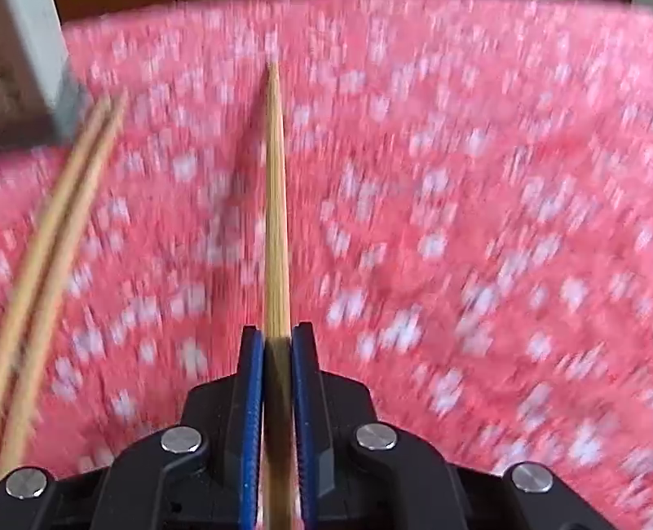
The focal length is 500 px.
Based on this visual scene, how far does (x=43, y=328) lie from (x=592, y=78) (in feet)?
1.03

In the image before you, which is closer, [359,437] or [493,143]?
[359,437]

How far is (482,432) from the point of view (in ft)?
0.45

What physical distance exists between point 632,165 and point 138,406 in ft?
0.78

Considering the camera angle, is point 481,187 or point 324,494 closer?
point 324,494

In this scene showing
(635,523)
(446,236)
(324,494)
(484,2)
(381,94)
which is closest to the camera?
(324,494)

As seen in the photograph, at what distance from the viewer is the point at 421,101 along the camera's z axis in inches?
9.37

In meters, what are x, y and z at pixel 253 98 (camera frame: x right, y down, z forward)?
(-0.035, -0.082, 0.237)

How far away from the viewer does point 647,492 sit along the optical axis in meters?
0.12

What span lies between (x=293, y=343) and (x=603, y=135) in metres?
0.21

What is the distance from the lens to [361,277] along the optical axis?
17.2 centimetres

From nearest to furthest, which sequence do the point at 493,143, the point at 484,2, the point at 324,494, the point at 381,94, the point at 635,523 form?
the point at 324,494 < the point at 635,523 < the point at 493,143 < the point at 381,94 < the point at 484,2

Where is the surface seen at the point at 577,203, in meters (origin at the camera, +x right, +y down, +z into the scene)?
(0.108, -0.024, 0.196)

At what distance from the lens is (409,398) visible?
5.70 inches

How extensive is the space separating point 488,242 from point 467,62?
137 millimetres

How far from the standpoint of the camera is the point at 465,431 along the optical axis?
0.450 feet

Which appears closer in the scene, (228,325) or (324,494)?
(324,494)

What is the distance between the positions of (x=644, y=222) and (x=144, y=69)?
26.8 cm

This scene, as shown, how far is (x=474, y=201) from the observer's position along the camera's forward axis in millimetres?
195

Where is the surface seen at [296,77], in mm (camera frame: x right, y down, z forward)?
(-15, -97, 249)

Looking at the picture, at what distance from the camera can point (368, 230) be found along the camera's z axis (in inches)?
7.28

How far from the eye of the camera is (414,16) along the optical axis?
0.30m

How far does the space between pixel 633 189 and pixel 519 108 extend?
0.238 ft
